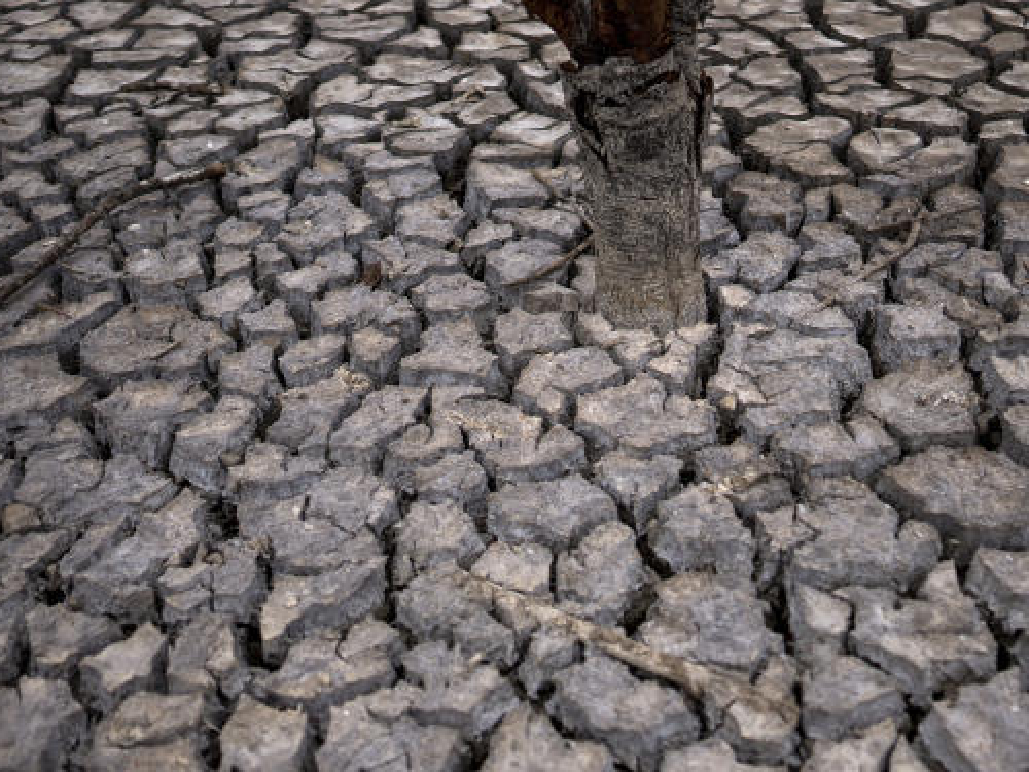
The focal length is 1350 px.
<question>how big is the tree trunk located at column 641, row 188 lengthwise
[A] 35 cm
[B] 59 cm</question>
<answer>[A] 35 cm</answer>
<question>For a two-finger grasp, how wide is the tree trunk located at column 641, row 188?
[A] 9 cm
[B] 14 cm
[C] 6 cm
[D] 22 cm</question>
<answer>[B] 14 cm</answer>
